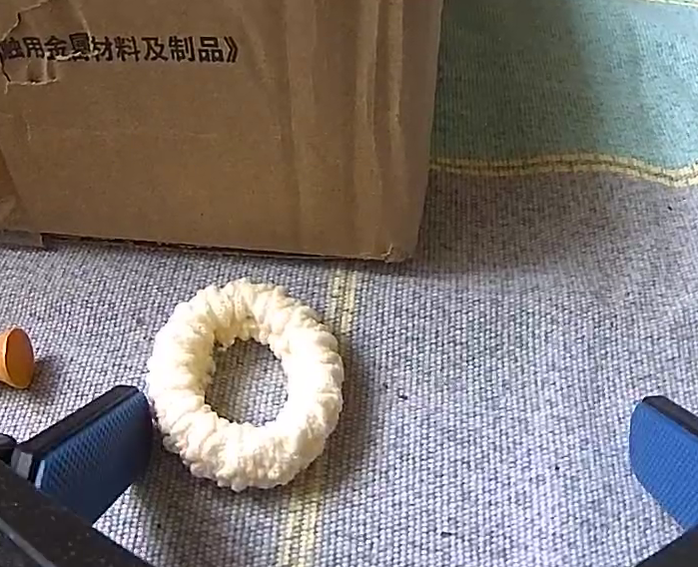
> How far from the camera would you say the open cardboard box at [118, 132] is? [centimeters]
15.0
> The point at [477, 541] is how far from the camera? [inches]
5.4
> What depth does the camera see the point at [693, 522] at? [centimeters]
10.4
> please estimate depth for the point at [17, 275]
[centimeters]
18.0
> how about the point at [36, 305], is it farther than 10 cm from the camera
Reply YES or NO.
YES
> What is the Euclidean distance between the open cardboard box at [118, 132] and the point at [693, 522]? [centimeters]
13.3
